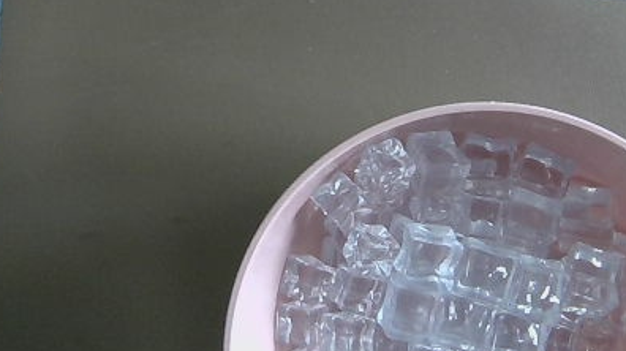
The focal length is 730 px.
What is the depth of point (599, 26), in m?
0.365
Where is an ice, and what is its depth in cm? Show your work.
Location: (386, 171)
Edges: (360, 163), (410, 181)
Apparent size = √((410 - 360)² + (181 - 163)²) = 53 px
Real size ≈ 2.4 cm
Distance from the camera = focal length × real size / apparent size = 730 × 2.4 / 53 = 33.1 cm
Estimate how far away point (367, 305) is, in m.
0.329
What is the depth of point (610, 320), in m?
0.324
